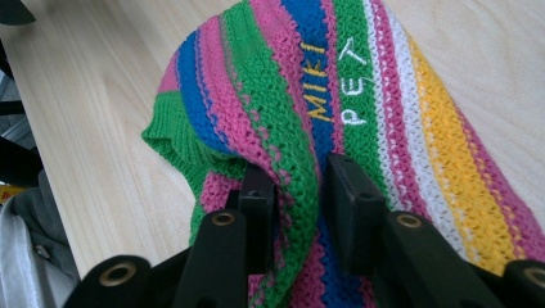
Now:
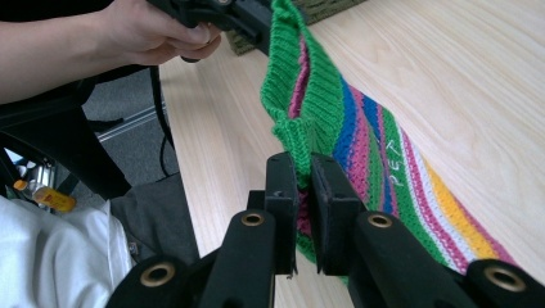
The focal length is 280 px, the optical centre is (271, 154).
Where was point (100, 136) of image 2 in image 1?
hidden
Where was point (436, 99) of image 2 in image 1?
out of view
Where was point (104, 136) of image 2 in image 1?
hidden
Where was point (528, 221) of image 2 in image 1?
[526, 114]
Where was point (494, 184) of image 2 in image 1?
[470, 66]
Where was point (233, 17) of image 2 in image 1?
moved
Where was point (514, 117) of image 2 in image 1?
out of view
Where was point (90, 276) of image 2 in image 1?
out of view
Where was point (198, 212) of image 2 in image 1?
[67, 201]
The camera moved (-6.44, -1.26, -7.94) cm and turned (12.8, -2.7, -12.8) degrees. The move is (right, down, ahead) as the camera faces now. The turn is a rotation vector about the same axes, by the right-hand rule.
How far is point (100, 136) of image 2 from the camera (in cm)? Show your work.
Same point in image 1: hidden, so can't triangulate
Depth by eye ≈ 135.6 cm
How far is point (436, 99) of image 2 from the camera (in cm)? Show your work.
Same point in image 1: out of view, so can't triangulate
Depth by eye ≈ 25.6 cm
